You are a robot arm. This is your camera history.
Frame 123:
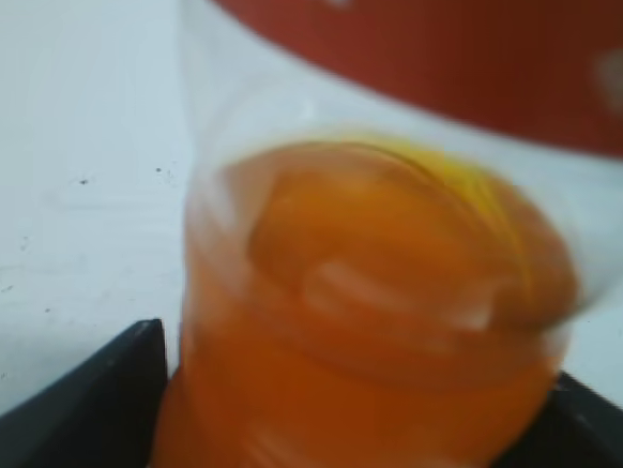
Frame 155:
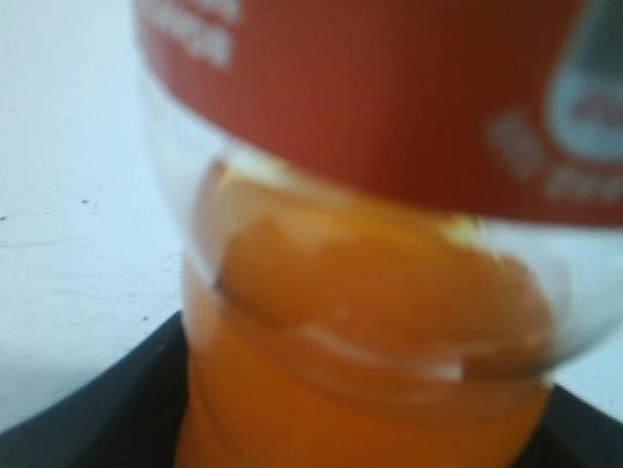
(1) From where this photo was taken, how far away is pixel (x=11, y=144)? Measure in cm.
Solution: 20.5 cm
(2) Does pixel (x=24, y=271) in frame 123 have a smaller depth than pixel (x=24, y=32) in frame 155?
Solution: yep
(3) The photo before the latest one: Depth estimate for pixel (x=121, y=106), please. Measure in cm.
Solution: 22.9 cm
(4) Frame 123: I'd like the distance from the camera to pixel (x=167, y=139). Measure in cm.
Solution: 21.2 cm
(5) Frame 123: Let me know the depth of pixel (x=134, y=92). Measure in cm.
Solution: 24.1 cm
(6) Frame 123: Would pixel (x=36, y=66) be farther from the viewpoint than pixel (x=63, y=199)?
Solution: yep
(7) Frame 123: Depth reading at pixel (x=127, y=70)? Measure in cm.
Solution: 25.8 cm
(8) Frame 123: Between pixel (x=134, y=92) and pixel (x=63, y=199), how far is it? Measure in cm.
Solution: 8.4 cm
